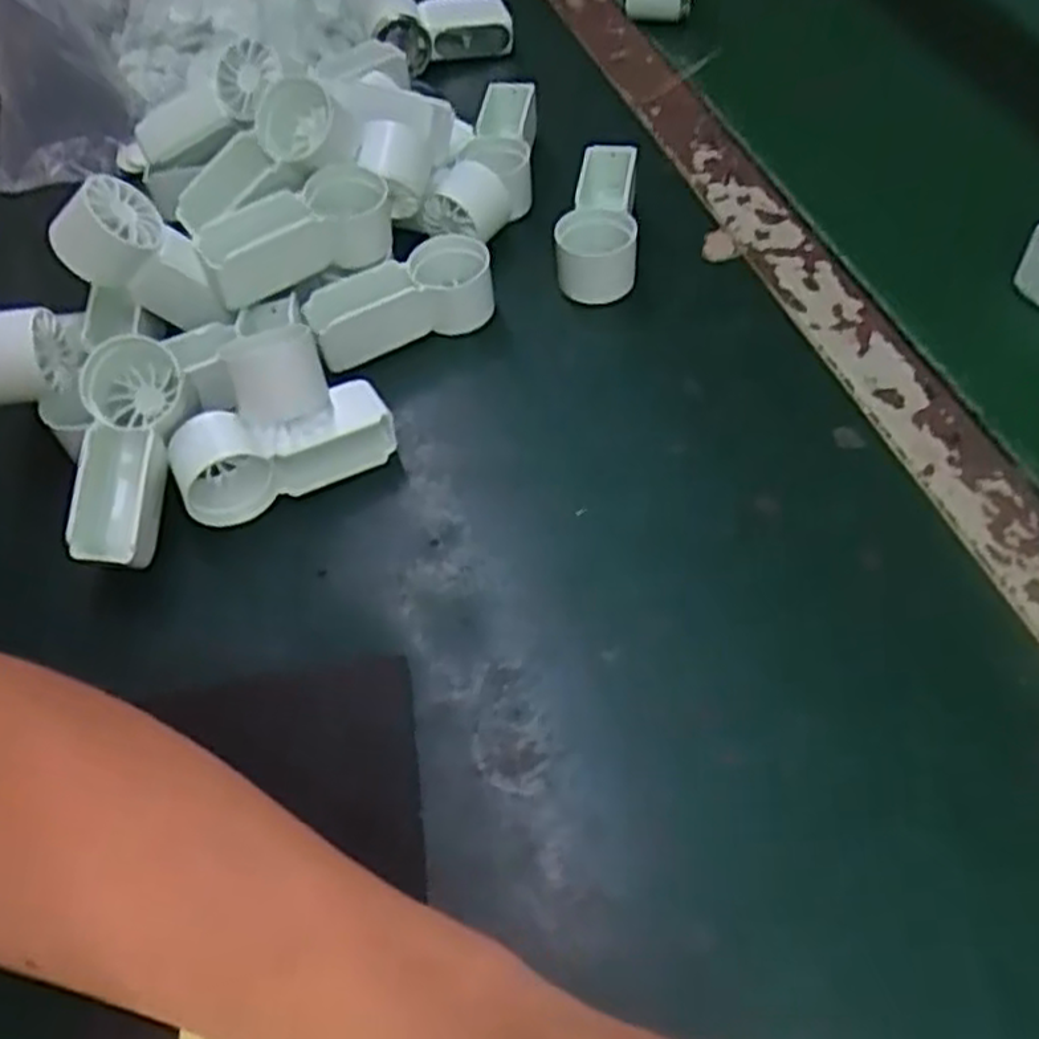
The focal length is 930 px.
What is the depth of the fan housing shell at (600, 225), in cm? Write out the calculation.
Opposite edges: (595, 144), (595, 306)
Real size ≈ 8.7 cm
Size in the image = 306 − 144 = 162 px
Depth = focal length × real size ÷ size in the image = 930 × 8.7 ÷ 162 = 49.9 cm
